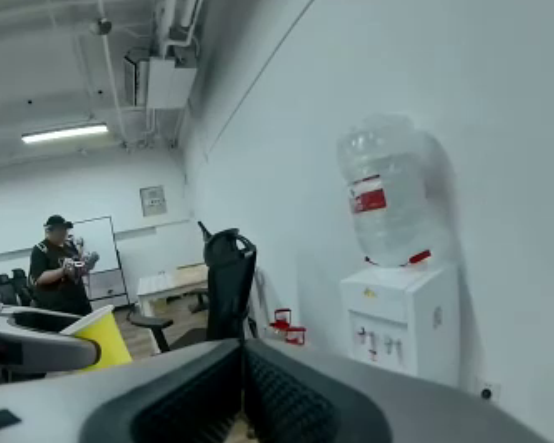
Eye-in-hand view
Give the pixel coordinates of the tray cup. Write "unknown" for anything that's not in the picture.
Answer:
unknown
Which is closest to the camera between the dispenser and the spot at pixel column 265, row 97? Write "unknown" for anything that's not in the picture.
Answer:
The dispenser.
